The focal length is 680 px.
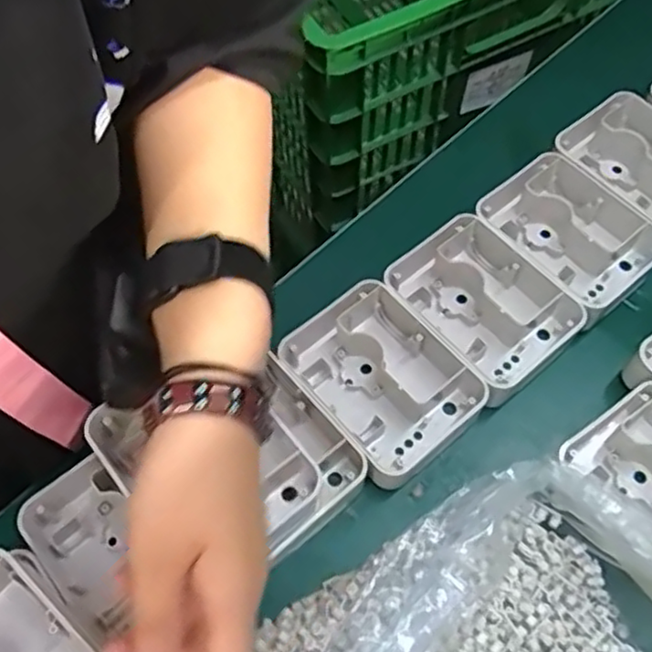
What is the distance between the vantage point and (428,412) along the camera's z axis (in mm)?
498

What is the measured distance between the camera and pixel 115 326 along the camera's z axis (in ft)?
1.02

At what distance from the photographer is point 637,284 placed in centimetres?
52.4

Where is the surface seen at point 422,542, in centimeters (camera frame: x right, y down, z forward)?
(5.6, 12.6, 39.5)

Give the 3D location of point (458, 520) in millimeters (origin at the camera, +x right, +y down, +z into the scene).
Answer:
(76, 112, 391)

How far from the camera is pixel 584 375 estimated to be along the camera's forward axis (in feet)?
1.69

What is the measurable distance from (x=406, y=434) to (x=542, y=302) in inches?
5.83

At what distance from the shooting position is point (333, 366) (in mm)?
504

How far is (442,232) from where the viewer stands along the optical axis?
1.760 ft

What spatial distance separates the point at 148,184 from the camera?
0.33 metres

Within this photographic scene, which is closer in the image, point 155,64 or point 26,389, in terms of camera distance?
point 155,64

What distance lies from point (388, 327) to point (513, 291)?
0.11 metres

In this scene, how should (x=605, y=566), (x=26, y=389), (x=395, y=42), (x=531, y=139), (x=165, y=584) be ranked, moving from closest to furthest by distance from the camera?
(x=165, y=584) < (x=26, y=389) < (x=605, y=566) < (x=531, y=139) < (x=395, y=42)

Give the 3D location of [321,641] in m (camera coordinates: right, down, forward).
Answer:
(-0.002, 0.180, 0.388)

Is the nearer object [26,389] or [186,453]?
[186,453]

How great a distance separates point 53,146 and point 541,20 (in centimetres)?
61.9

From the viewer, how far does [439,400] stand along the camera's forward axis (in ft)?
1.63

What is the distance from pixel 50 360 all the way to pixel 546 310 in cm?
35.2

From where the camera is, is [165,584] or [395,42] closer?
[165,584]

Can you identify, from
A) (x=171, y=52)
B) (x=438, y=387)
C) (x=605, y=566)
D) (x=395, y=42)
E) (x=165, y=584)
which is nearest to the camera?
(x=165, y=584)

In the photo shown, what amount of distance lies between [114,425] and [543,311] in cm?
32.3

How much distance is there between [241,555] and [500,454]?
10.73 inches

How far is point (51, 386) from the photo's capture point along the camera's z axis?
0.40 metres
